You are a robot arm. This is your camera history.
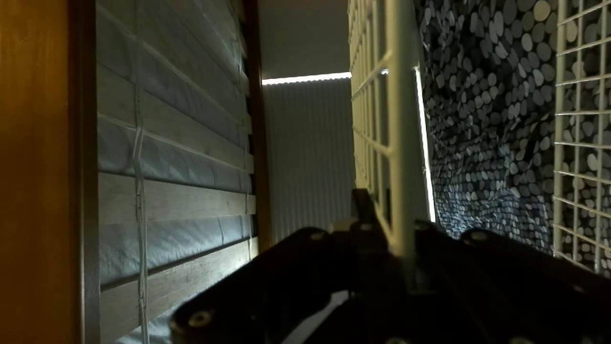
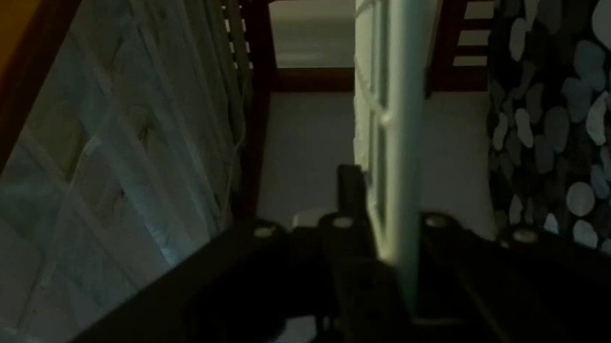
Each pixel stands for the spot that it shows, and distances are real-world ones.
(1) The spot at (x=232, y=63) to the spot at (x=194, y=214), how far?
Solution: Approx. 19.3 inches
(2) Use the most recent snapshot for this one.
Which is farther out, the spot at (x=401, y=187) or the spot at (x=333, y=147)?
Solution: The spot at (x=333, y=147)
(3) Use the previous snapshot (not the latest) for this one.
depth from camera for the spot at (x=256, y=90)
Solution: Approx. 56.4 inches
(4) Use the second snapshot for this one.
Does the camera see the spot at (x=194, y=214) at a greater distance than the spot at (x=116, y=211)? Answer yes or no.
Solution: Yes
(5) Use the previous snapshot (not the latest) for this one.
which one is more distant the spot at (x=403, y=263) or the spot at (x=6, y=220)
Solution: The spot at (x=6, y=220)
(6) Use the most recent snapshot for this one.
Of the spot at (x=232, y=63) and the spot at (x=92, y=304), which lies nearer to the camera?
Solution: The spot at (x=92, y=304)
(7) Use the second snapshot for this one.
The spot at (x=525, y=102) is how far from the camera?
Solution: Approx. 48.2 inches
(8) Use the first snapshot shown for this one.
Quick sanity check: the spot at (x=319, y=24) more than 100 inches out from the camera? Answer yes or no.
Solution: No
